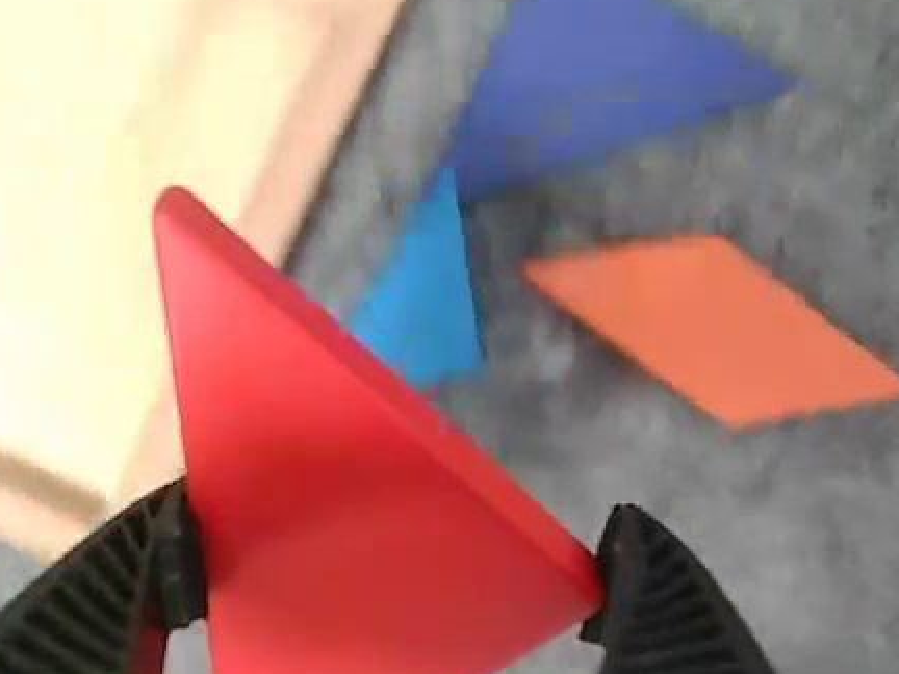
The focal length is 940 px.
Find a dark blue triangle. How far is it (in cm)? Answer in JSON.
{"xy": [598, 67], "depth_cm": 15.9}
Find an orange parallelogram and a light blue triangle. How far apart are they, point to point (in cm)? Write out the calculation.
Orange parallelogram: pixel (721, 329), depth ≈ 16.7 cm
Light blue triangle: pixel (429, 296), depth ≈ 16.5 cm
Offset in the image plane ≈ 5.2 cm
Depth offset = 16.7 − 16.5 = 0.2 cm
Total distance = √(offset in the image plane² + depth offset²) = √(5.2² + 0.2²) = 5.2 cm
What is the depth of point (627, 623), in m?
0.098
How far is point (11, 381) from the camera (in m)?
0.179
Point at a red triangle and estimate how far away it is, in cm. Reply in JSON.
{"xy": [348, 598], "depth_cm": 11.6}
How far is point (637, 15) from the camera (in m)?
0.157
